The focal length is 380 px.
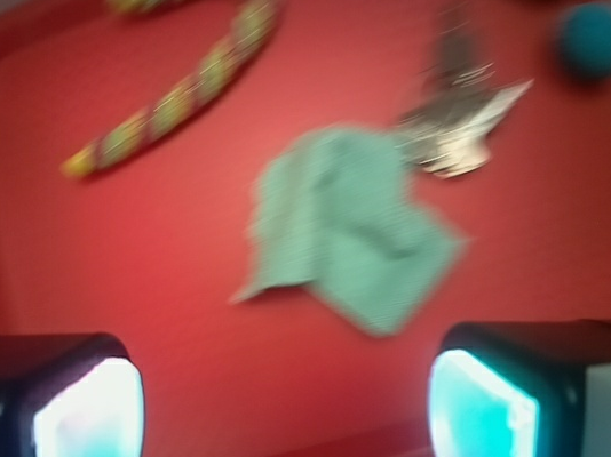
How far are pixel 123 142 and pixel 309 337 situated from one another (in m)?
0.144

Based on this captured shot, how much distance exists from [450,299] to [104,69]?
9.01 inches

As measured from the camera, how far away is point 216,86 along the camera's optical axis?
20.1 cm

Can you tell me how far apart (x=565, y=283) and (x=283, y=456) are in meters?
0.170

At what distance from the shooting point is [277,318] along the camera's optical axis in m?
0.194

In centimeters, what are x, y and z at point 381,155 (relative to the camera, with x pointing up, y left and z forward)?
(3.7, -3.9, 19.5)

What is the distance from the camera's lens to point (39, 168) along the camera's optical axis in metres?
0.199

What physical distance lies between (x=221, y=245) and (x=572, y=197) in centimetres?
18.7

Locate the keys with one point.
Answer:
(459,126)

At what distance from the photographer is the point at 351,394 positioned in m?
0.192

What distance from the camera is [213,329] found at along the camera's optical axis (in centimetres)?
19.3

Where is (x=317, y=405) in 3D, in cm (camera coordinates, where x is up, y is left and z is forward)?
(-9.0, -0.6, 19.1)

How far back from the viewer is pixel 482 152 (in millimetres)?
202

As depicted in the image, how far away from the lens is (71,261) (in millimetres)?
195

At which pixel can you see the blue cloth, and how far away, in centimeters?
(349, 226), 19.1 centimeters

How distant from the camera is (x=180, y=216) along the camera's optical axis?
19.8 centimetres
